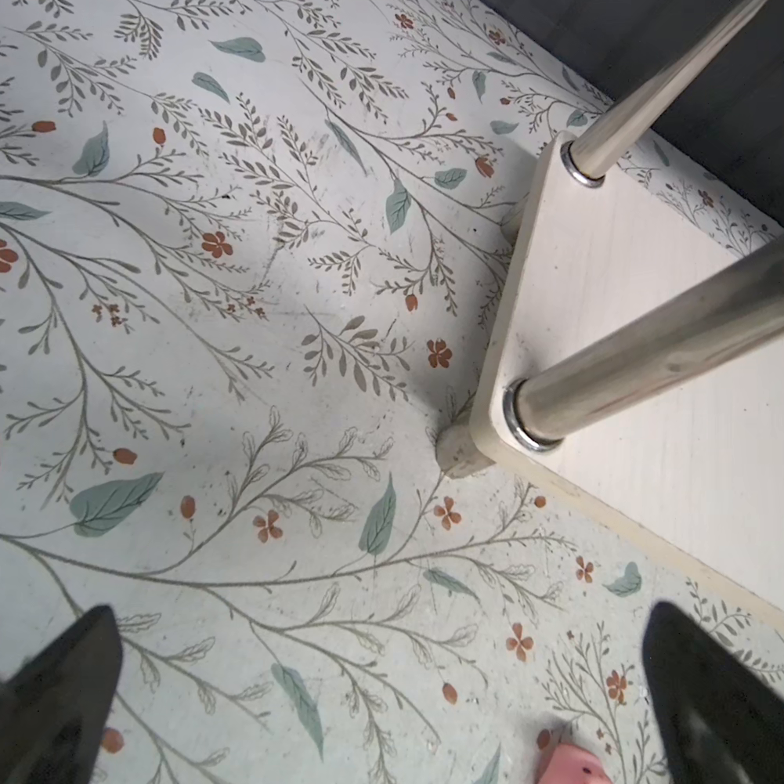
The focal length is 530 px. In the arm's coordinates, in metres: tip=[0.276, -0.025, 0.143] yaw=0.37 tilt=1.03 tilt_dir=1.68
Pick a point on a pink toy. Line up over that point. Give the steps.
Pink toy: at (571, 765)
Where the gripper would land: (239, 645)
Gap right in the picture ~ 0.137 m
Gap up in the picture ~ -0.041 m
Picture right, in the arm's axes = (cos(yaw), sin(yaw)) = (cos(0.37), sin(0.37)) = (0.932, 0.362)
Picture up, in the arm's axes = (-sin(yaw), cos(yaw)) = (-0.362, 0.932)
Move = gap right * picture right + gap up * picture up = 0.137 * (0.932, 0.362) + (-0.041) * (-0.362, 0.932) = (0.143, 0.011) m
Goal = tip + move = (0.276, -0.025) + (0.143, 0.011) = (0.419, -0.014) m
Distance to move = sqrt(0.143**2 + 0.011**2) = 0.143 m
Lined up before moving (within 0.02 m)? 0.143 >= 0.02, so no
